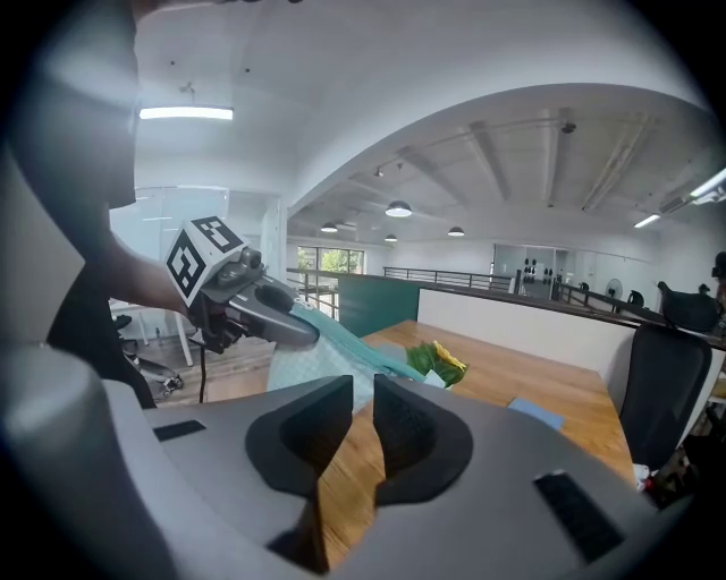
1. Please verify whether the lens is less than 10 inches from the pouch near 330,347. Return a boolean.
True
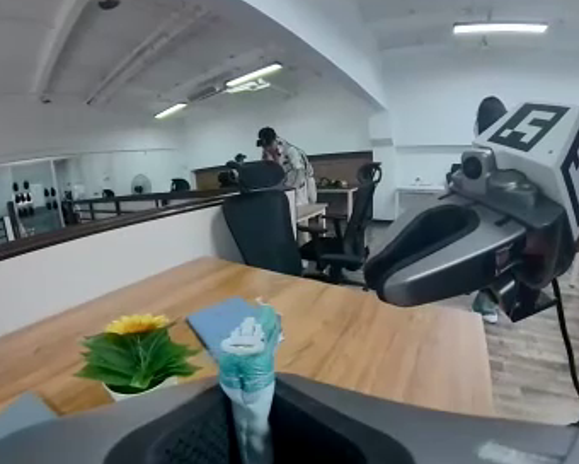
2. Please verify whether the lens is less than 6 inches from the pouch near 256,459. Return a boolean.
True
